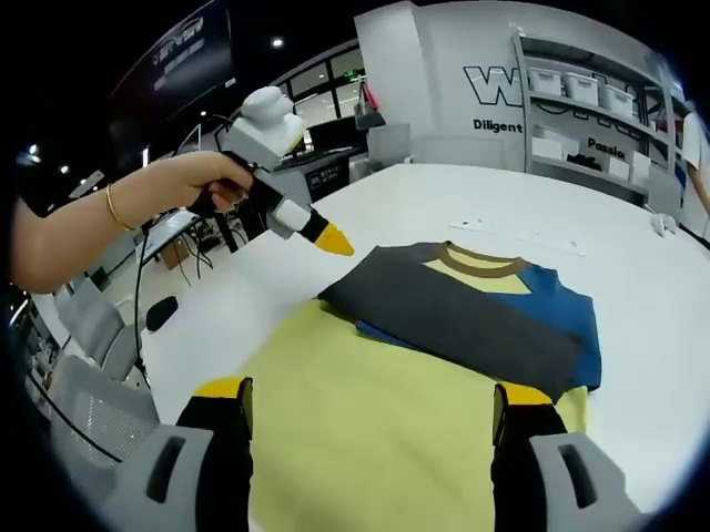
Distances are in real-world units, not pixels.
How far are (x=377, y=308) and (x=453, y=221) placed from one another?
281 millimetres

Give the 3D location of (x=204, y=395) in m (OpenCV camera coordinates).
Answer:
(-0.072, 0.052, 0.075)

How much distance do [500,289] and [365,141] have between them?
8.436ft

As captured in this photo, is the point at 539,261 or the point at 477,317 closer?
the point at 477,317

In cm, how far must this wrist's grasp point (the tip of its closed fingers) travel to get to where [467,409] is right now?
9.8

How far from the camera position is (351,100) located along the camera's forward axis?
288.9cm

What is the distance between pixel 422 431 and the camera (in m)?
0.16

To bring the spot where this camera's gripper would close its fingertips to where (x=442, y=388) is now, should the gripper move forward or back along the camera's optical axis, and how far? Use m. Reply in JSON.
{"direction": "forward", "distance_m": 0.056}

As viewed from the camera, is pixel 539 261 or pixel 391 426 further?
pixel 539 261

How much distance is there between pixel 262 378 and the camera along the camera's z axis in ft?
0.73

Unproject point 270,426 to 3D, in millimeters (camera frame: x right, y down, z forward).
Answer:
(-93, 143, 177)

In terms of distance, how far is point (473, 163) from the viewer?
2.978 feet

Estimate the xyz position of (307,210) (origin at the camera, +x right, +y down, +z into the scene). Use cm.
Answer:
(-5.8, -6.5, 21.4)

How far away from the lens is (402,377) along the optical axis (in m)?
0.20

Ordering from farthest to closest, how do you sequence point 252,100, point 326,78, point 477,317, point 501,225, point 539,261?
point 326,78, point 501,225, point 539,261, point 477,317, point 252,100

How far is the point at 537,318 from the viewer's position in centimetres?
21.1

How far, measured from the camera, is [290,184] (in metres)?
2.05

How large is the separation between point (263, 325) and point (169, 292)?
297.4 centimetres

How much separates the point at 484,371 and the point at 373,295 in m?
0.16

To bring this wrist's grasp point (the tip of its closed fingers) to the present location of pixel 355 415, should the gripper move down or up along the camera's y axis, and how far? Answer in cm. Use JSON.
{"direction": "down", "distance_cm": 6.5}

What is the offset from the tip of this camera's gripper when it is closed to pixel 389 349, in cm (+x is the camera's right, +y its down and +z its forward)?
(1.1, 1.8, 10.2)

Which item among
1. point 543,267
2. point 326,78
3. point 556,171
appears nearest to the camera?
point 543,267

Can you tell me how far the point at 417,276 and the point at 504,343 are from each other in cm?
14.9

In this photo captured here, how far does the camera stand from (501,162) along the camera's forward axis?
0.83 m

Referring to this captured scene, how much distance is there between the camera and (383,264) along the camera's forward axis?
0.35 m

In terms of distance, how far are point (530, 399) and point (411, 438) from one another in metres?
0.12

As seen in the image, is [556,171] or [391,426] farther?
[556,171]
